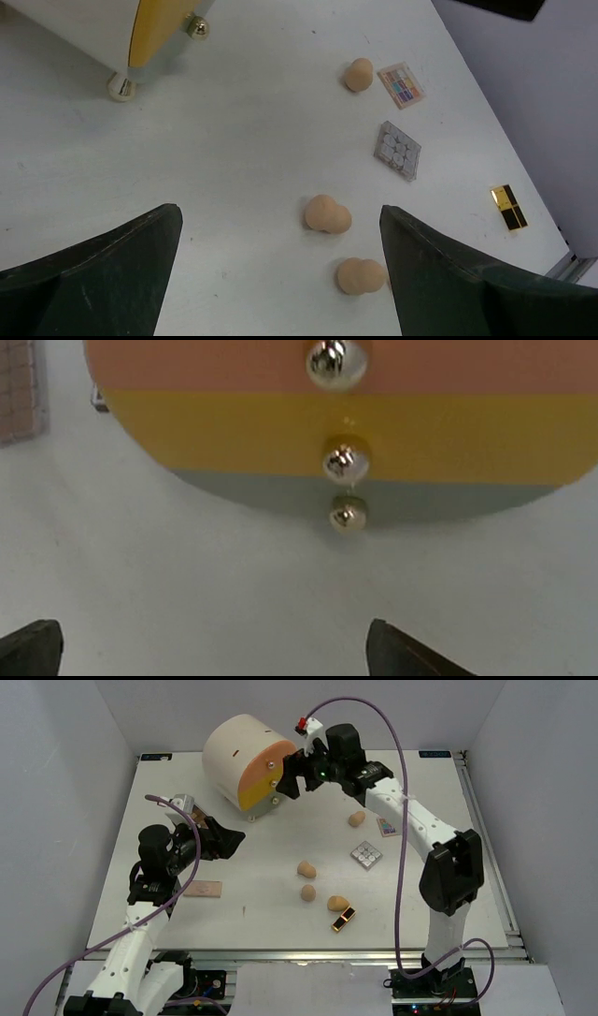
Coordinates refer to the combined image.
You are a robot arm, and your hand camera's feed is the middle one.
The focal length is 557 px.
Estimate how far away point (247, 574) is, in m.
0.39
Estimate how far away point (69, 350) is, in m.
0.47
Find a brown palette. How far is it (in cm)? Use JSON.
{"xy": [14, 373], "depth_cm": 46.5}
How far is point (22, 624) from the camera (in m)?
0.42
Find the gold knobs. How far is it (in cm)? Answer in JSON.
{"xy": [337, 358], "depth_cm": 17.9}
